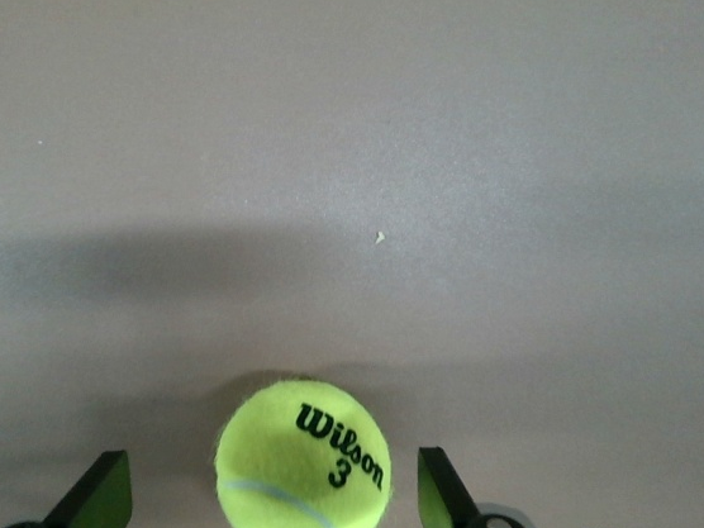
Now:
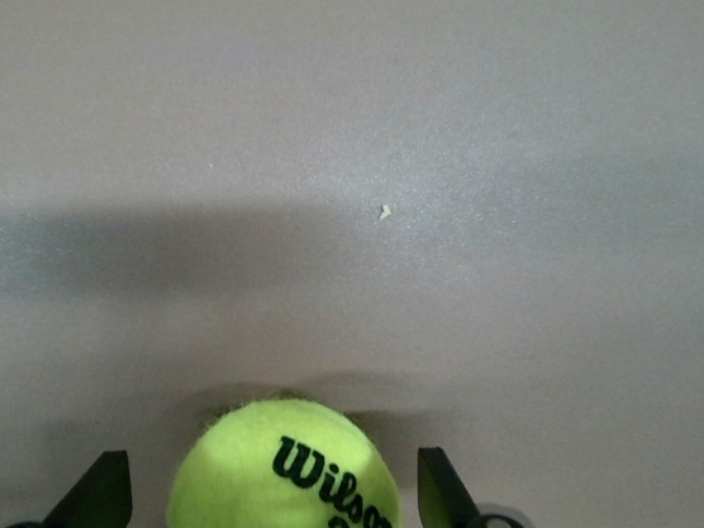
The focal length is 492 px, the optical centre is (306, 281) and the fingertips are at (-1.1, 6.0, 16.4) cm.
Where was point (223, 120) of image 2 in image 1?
[256, 167]
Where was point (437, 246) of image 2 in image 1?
[420, 263]
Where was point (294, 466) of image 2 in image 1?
[311, 423]
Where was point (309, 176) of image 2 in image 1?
[321, 210]
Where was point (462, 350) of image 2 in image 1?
[442, 345]
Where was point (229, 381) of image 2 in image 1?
[258, 367]
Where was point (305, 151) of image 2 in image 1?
[318, 190]
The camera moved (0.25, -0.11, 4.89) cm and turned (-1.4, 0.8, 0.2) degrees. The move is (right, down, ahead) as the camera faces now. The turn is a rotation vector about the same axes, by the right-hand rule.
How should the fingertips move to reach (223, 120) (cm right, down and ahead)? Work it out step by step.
Match in image 1: (256, 167)
Lens distortion: small
With the camera's turn undone = (256, 167) rotated by (1.4, -0.8, -0.2) degrees = (248, 154)
Shift in y = 154 − 120 = 34 px
Pixels from centre = 154 − 281 = -127 px
Depth = (focal length × move down − pixels from centre × move ahead) ÷ shift = (492 × (-0.11) − (-127) × 4.89) ÷ 34 = (-54.12 − (-621.03)) ÷ 34 = 566.91 ÷ 34 = 16.7 cm
Right of the camera = (x − centre x) × depth ÷ focal length = (223 − 306) × 16.7 ÷ 492 = -2.8 cm
Down from the camera = (y − centre y) × depth ÷ focal length = (120 − 281) × 16.7 ÷ 492 = -5.5 cm
From the fingertips = (right, down, depth) − fingertips = (-2.8, -5.5, 16.7) − (-1.1, 6.0, 16.4) = (-1.7, -11.5, 0.3) cm
Is that point where the fingertips would close? no
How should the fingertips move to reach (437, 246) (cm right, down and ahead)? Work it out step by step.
Match in image 1: (420, 263)
Lens distortion: small
With the camera's turn undone = (420, 263) rotated by (1.4, -0.8, -0.2) degrees = (413, 251)
Shift in x = 413 − 437 = -24 px
Pixels from centre = 413 − 306 = 107 px
Depth = (focal length × move right − pixels from centre × move ahead) ÷ shift = (492 × 0.25 − 107 × 4.89) ÷ (-24) = (123 − 523.23) ÷ (-24) = -400.23 ÷ (-24) = 16.7 cm
Right of the camera = (x − centre x) × depth ÷ focal length = (437 − 306) × 16.7 ÷ 492 = 4.4 cm
Down from the camera = (y − centre y) × depth ÷ focal length = (246 − 281) × 16.7 ÷ 492 = -1.2 cm
From the fingertips = (right, down, depth) − fingertips = (4.4, -1.2, 16.7) − (-1.1, 6.0, 16.4) = (5.5, -7.2, 0.3) cm
Is that point where the fingertips would close? no
